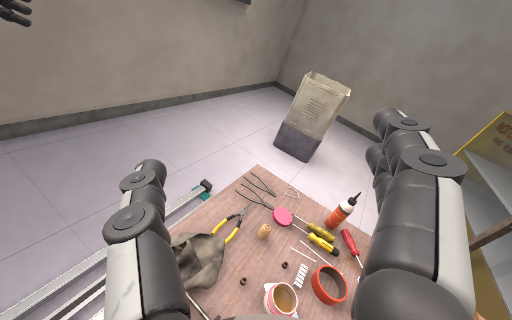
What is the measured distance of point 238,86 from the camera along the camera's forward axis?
105.88 inches

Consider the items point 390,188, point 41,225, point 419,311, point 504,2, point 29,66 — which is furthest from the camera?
point 504,2

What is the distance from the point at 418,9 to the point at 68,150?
355.9 centimetres

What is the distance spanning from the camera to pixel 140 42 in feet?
4.595

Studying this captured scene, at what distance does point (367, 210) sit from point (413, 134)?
6.150ft

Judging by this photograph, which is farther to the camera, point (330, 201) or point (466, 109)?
point (466, 109)

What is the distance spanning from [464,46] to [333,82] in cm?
170.0

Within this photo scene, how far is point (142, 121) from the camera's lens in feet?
5.324

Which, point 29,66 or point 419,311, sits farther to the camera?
point 29,66

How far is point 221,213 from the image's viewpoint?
58.1cm

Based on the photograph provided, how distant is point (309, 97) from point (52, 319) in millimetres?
1795

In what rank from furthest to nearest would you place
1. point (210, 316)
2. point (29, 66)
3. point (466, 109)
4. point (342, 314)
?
point (466, 109) > point (29, 66) > point (342, 314) > point (210, 316)

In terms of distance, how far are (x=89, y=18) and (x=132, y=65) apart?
0.345m

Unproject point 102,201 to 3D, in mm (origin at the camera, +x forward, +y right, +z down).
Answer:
(1029, -778, 210)

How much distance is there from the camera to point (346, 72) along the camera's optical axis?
2906mm

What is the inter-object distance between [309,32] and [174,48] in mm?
2185

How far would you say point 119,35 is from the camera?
1.278 meters

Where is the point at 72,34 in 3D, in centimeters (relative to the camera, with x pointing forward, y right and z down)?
(109.9, -99.5, -68.0)

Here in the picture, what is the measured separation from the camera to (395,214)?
52mm

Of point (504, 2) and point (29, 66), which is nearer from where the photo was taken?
point (29, 66)

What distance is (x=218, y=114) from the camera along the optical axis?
211.8 cm

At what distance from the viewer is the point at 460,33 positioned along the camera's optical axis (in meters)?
2.206

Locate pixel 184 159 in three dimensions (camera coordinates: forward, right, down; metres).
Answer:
(1.449, -0.511, -0.004)
